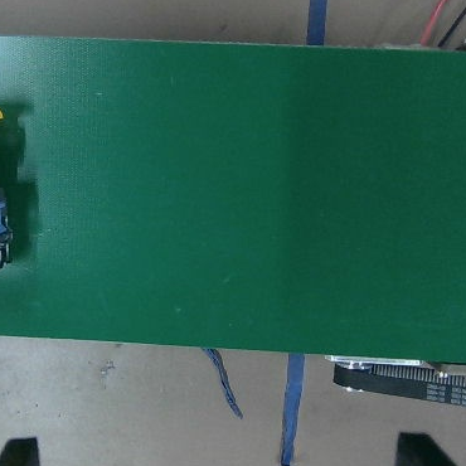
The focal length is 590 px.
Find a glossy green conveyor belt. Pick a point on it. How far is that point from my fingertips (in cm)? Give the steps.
Where the fingertips would meet: at (214, 449), depth ≈ 16.0 cm
Glossy green conveyor belt: at (251, 197), depth ≈ 29.0 cm
Forward = object depth − fingertip depth = 29.0 − 16.0 = 13.0 cm
Right of the fingertips ≈ 2.8 cm
Down from the fingertips ≈ -7.8 cm
Distance = √(forward² + right² + down²) = √(13.0² + 2.8² + (-7.8)²) = 15.4 cm
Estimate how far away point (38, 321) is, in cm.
29.8
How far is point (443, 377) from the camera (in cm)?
30.3
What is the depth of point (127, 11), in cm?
35.0
